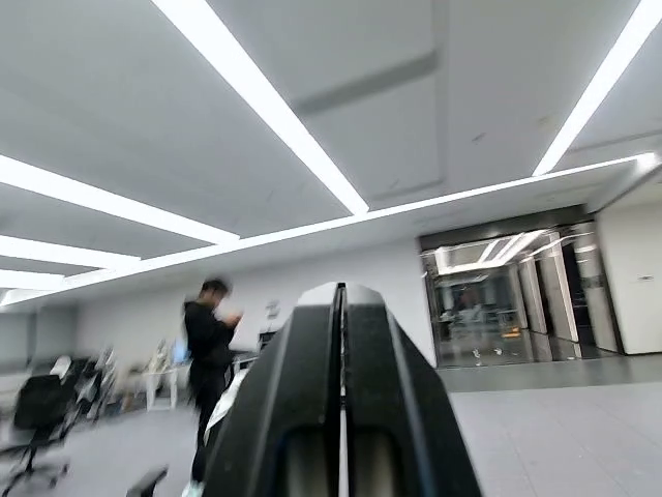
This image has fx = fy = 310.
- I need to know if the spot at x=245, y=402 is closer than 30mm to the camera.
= no
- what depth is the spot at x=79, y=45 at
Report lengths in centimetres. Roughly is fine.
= 155
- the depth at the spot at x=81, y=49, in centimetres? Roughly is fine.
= 158
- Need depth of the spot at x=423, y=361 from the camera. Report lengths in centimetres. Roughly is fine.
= 7
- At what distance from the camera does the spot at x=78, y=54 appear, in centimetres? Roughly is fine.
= 160
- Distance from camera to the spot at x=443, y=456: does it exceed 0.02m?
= yes
